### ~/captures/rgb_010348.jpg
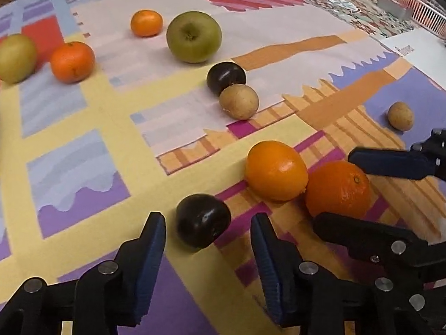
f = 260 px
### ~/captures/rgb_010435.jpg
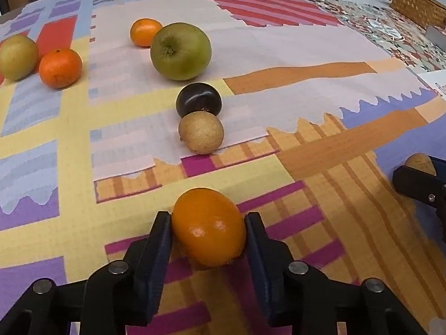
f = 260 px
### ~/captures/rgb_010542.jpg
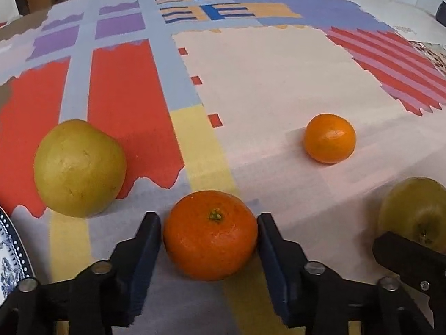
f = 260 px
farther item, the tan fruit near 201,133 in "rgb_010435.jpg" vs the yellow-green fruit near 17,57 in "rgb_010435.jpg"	yellow-green fruit
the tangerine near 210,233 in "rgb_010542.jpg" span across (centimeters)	3.8
